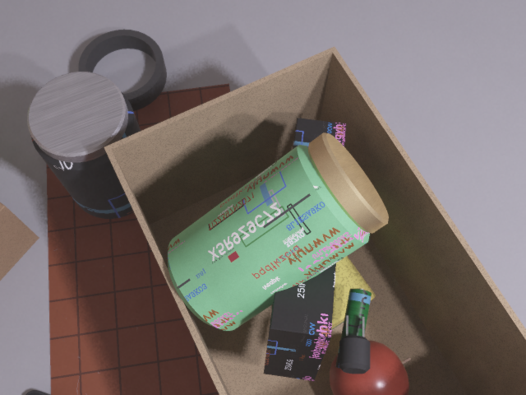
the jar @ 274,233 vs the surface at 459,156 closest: The jar @ 274,233
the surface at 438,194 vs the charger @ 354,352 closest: The charger @ 354,352
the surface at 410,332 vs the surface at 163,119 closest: The surface at 410,332
